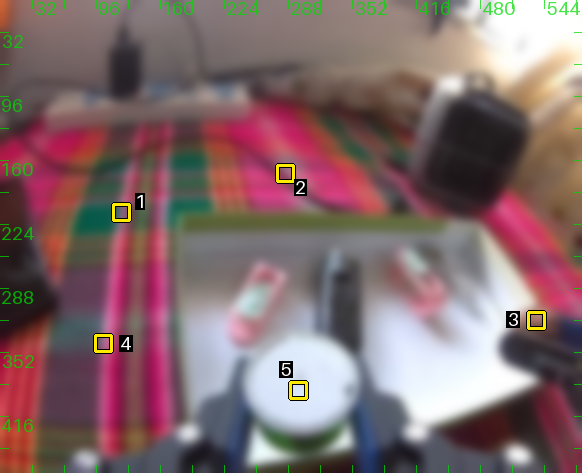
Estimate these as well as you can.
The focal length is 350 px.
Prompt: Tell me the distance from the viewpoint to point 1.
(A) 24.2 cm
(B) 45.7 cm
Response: A

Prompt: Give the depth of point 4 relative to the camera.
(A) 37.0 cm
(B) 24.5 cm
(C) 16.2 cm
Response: C

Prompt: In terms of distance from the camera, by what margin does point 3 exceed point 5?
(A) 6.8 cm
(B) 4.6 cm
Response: B

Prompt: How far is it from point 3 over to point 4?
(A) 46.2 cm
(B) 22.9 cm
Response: B

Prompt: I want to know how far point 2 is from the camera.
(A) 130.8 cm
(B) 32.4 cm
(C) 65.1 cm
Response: B

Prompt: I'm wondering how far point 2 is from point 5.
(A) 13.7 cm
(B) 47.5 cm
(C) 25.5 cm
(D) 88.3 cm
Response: C

